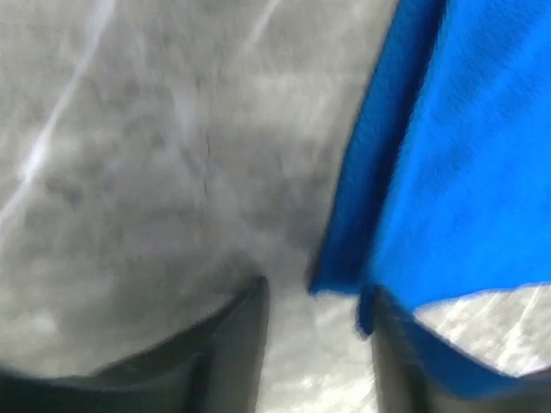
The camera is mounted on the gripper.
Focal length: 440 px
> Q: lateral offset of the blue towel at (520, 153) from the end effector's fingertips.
Right: 79 millimetres
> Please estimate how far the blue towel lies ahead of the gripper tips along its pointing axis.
Approx. 58 millimetres
